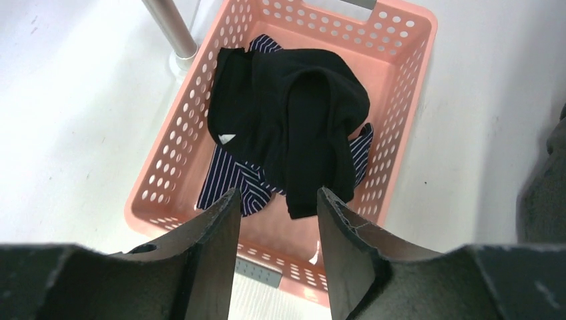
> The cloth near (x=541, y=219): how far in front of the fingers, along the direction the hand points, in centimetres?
It's 4.6 centimetres.
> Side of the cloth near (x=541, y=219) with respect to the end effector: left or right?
That's right.
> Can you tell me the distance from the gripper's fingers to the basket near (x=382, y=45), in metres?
Something like 0.271 metres.
